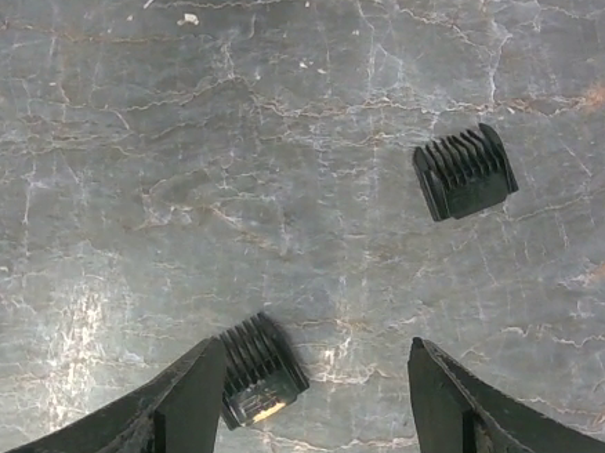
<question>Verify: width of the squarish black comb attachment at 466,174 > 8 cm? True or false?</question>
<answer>False.</answer>
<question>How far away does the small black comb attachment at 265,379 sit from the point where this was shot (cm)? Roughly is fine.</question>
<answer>29 cm.</answer>
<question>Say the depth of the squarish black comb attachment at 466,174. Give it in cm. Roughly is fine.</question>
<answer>29 cm.</answer>
